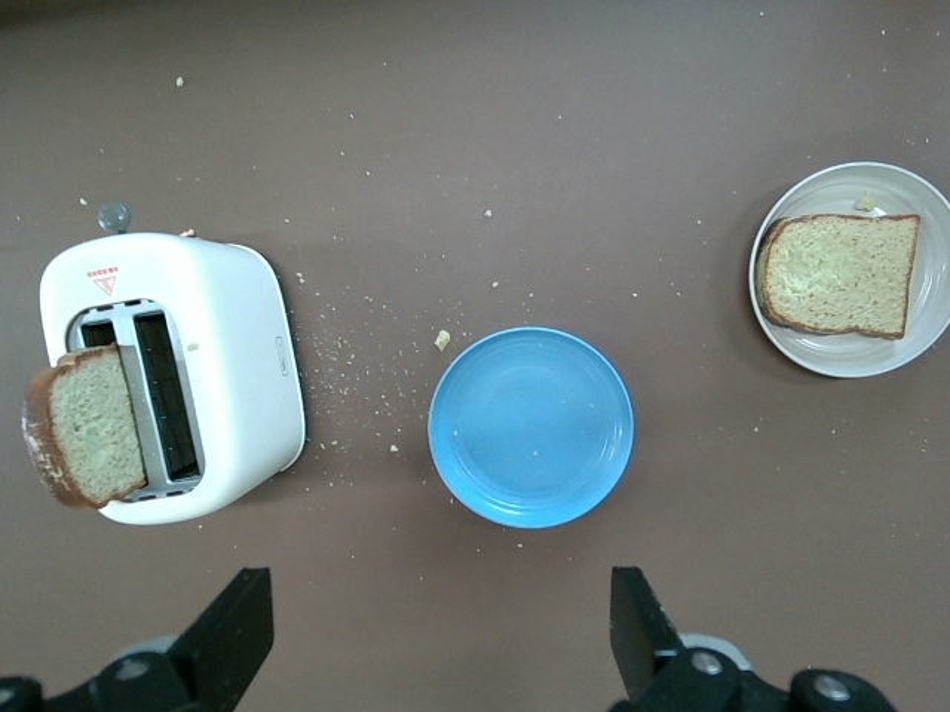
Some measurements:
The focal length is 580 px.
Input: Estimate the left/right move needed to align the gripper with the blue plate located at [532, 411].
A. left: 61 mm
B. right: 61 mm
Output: B
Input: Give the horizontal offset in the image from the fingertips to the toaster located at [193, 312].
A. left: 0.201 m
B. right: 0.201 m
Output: A
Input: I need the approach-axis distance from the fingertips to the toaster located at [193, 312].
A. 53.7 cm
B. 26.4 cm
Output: B
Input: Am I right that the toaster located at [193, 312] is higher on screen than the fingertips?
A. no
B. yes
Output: B
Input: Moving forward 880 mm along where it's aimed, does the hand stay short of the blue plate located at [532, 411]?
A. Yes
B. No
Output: B
